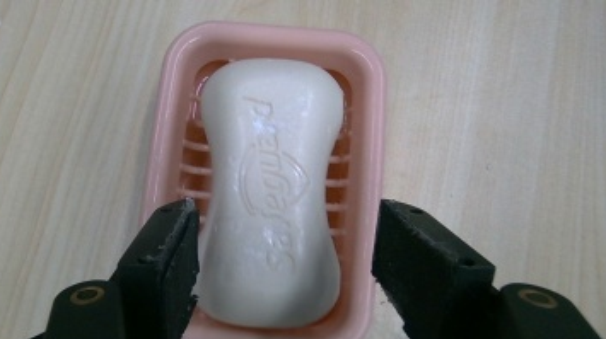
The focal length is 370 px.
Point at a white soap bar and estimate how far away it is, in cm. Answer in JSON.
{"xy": [268, 287], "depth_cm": 11.5}
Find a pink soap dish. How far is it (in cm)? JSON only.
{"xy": [215, 43], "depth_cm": 14.5}
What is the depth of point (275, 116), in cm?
12.1
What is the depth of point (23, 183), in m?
0.171
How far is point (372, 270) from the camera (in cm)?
10.3
